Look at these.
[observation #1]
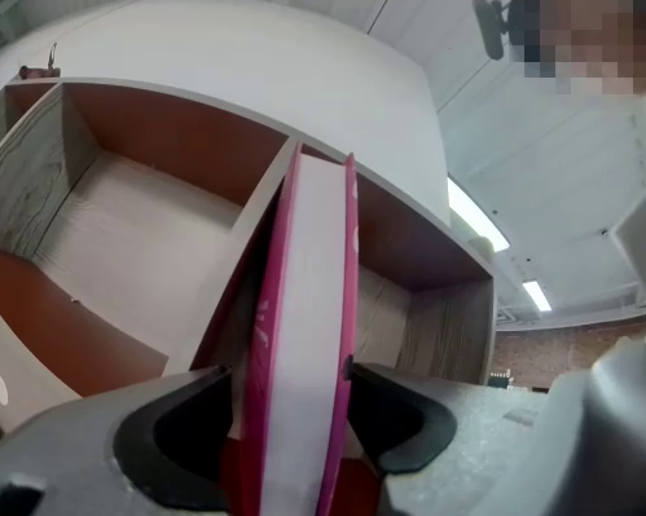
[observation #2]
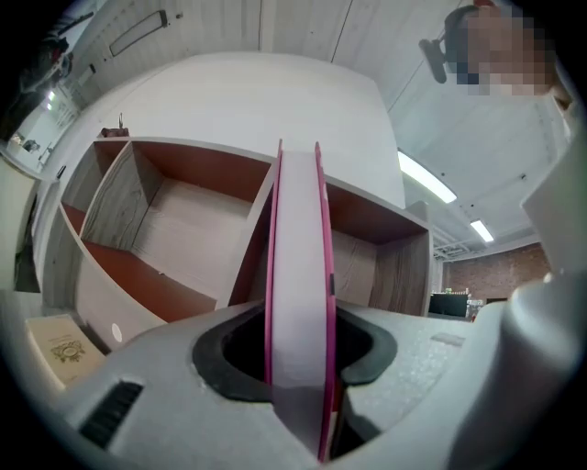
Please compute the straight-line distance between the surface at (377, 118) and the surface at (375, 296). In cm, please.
73.8
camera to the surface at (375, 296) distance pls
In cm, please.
24.5
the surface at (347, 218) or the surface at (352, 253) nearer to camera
surface at (347, 218)
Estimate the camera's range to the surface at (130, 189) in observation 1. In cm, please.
17.6
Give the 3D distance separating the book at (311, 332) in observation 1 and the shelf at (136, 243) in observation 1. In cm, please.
23.7
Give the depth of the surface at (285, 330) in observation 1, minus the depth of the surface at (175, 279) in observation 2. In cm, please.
-14.6
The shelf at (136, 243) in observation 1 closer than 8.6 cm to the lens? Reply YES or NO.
NO
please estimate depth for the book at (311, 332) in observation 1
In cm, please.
7.1
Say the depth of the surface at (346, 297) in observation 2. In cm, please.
25.4
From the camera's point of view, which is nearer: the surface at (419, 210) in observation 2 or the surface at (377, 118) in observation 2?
surface at (419, 210) in observation 2
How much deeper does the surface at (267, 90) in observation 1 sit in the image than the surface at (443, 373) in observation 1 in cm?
13.8
